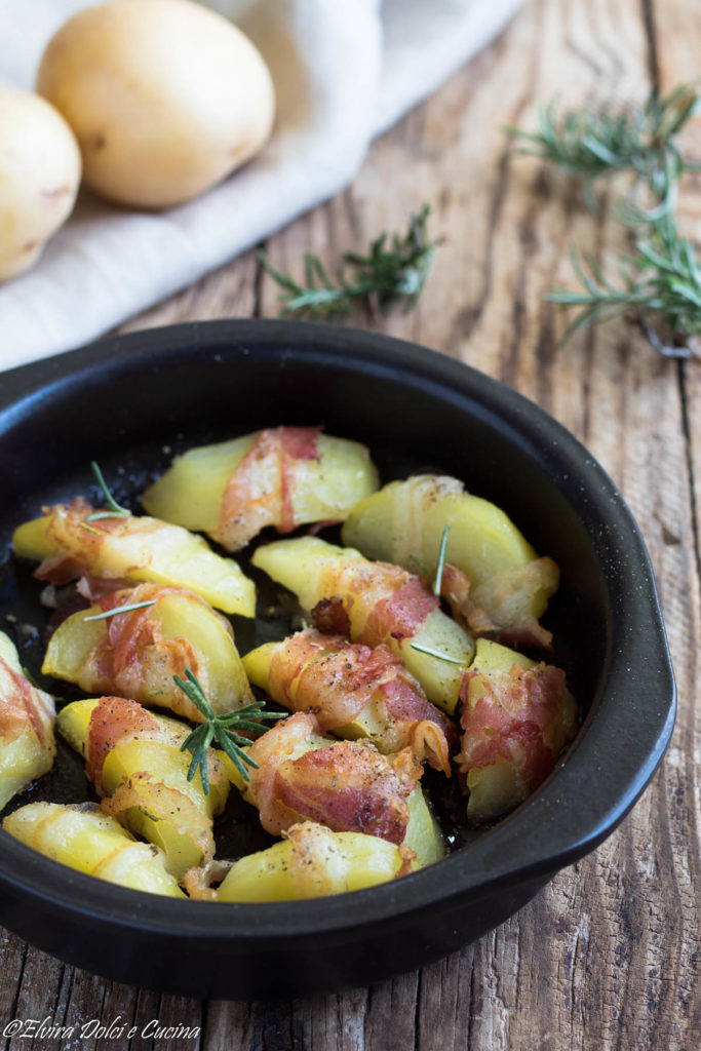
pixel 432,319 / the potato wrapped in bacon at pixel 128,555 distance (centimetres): 19
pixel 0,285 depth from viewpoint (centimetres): 55
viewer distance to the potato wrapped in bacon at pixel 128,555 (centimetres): 45
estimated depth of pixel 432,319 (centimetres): 60
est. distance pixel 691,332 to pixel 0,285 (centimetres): 25
